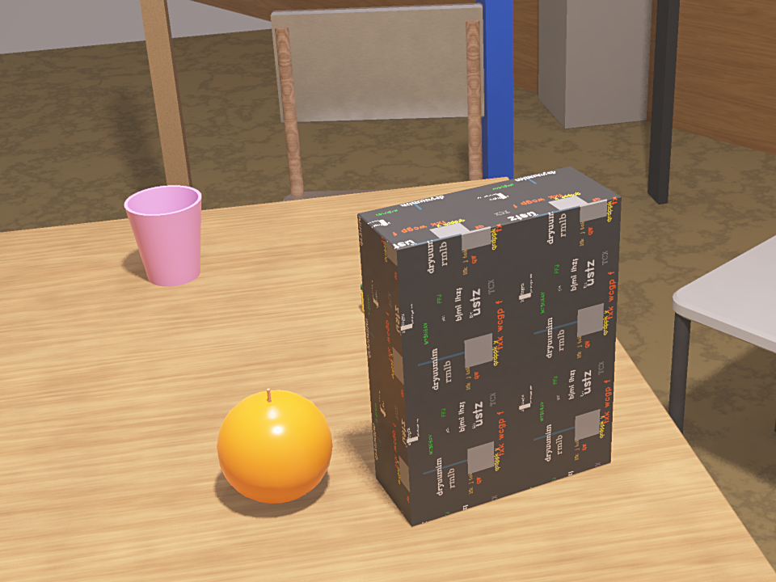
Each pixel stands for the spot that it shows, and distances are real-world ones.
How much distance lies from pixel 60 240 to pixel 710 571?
2.655ft

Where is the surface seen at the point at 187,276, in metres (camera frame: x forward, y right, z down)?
(1.184, -0.199, -0.015)

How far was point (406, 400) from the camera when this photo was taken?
0.781m

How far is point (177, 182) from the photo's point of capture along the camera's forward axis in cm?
281.7

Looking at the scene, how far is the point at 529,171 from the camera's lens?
3805 millimetres

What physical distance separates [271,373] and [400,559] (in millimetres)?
272

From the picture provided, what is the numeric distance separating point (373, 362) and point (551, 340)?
124 millimetres

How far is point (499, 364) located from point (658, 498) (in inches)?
6.21

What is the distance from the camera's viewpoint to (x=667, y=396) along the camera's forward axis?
8.526ft

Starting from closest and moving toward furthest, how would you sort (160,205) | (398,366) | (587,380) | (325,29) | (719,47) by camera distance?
(398,366) → (587,380) → (160,205) → (325,29) → (719,47)

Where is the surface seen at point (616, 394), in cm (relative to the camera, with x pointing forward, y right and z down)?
(96.5, 18.5, 8.4)

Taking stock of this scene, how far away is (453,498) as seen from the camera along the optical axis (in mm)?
833

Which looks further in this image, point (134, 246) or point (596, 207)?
point (134, 246)

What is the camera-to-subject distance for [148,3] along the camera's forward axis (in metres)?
2.621

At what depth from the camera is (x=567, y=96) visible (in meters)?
4.080

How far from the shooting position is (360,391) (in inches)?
38.96

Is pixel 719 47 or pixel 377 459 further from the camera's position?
pixel 719 47
